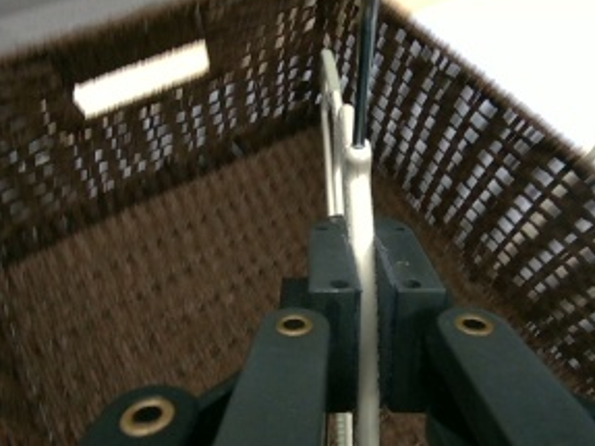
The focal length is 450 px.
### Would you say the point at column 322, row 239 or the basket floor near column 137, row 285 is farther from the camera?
The basket floor near column 137, row 285 is farther.

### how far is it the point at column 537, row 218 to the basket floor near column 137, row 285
Close to 22.9 centimeters.

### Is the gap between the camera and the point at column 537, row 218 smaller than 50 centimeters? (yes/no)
Yes.

